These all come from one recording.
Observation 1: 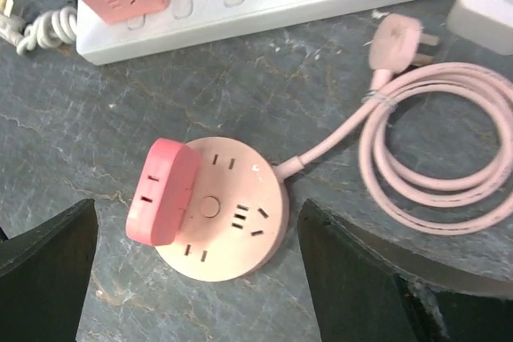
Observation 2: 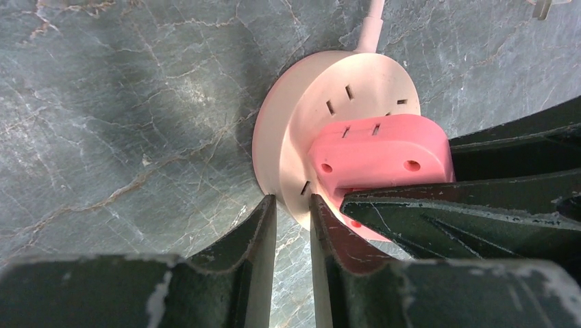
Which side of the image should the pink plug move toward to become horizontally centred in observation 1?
Right
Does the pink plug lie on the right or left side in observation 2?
Right
